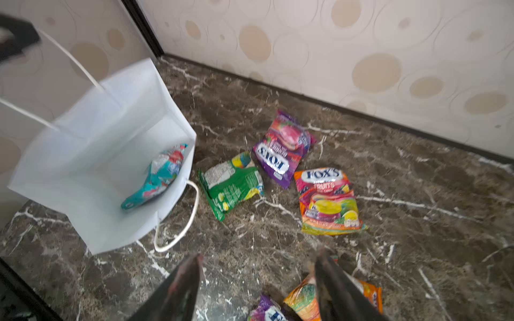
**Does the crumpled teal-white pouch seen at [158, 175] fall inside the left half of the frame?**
yes

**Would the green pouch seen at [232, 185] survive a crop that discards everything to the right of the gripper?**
yes

